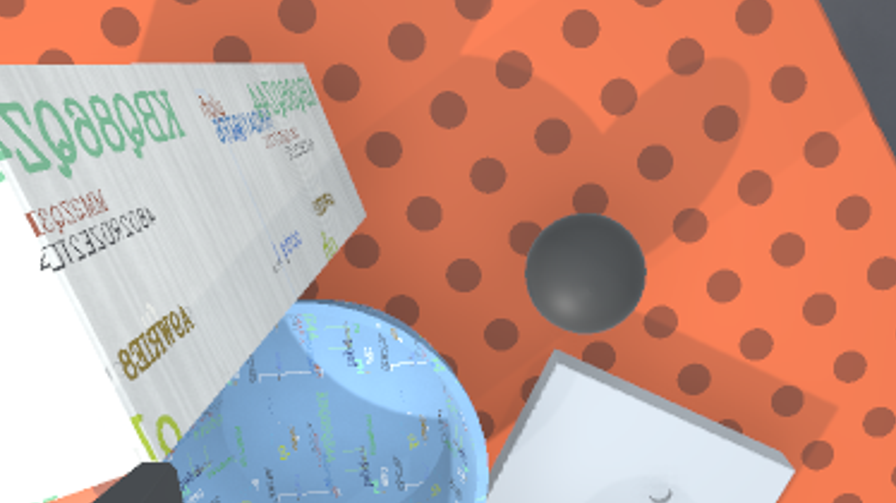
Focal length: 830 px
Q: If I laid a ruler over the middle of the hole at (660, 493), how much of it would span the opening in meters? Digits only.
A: 0.009
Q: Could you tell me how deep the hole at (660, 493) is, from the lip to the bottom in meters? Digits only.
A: 0.004
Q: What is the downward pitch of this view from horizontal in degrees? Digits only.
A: 77
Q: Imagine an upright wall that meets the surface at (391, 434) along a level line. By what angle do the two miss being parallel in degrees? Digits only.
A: 90
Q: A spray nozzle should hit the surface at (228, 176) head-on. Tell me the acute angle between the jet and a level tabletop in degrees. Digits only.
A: 0
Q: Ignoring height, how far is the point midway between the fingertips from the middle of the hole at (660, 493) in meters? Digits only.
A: 0.121
